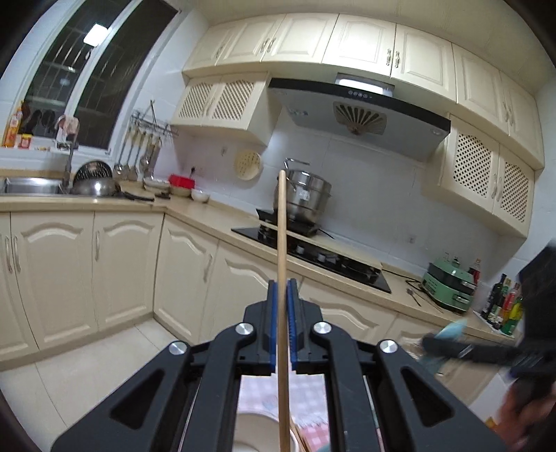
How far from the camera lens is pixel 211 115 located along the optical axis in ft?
4.089

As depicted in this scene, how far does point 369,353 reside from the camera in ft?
0.229

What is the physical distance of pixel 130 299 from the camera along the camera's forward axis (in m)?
0.974

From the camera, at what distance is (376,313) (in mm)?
718

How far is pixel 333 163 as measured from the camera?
1312mm

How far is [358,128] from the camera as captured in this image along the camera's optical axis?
1033mm

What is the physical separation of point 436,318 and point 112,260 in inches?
57.67

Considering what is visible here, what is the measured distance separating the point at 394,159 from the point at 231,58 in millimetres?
1262

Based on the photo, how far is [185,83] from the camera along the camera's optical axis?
131.6cm

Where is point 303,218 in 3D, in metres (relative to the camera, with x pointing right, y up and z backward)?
(0.115, 0.071, -1.061)

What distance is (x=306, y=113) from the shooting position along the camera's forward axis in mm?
1158

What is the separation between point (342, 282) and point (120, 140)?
1616mm

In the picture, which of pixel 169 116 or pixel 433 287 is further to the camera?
pixel 169 116

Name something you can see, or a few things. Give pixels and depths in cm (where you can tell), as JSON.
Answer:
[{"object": "steel pot", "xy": [306, 198], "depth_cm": 102.1}, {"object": "light blue utensil", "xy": [448, 334]}, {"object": "white bowl", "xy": [257, 431]}, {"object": "sink", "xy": [31, 186]}, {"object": "black hob", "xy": [313, 254], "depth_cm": 92.6}, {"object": "wooden chopstick", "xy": [282, 243], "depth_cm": 14.7}]

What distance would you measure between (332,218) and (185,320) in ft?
3.584

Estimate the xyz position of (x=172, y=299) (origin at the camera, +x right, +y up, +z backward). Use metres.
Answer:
(-0.629, -0.389, -1.093)

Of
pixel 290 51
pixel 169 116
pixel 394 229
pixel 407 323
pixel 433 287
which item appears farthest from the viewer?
pixel 169 116
